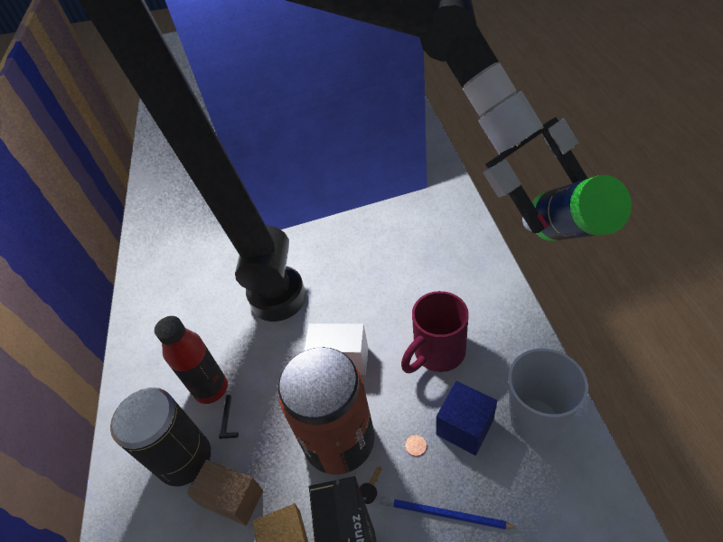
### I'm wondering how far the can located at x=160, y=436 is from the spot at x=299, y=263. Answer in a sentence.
Between the spot at x=299, y=263 and the can located at x=160, y=436, the distance is 13.9 inches.

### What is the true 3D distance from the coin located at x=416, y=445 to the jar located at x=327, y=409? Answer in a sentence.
The real-world distance between the coin located at x=416, y=445 and the jar located at x=327, y=409 is approximately 6.4 inches.

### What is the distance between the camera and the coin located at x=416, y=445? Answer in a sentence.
The coin located at x=416, y=445 has a depth from the camera of 23.7 inches.

